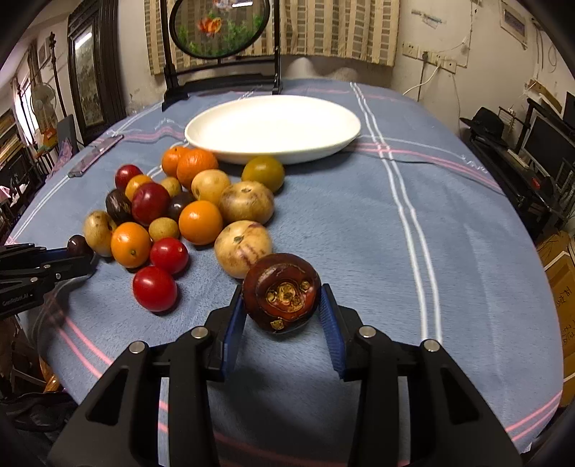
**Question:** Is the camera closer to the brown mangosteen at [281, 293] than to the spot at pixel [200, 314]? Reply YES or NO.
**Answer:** YES

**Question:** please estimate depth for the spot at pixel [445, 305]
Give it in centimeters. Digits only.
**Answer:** 12.5

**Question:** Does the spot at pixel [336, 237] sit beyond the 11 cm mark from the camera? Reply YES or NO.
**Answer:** YES

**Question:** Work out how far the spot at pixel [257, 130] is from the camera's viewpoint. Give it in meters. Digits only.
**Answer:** 0.316

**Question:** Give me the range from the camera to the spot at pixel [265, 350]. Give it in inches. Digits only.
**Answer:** 4.6

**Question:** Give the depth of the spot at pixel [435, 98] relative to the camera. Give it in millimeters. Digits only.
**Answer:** 849

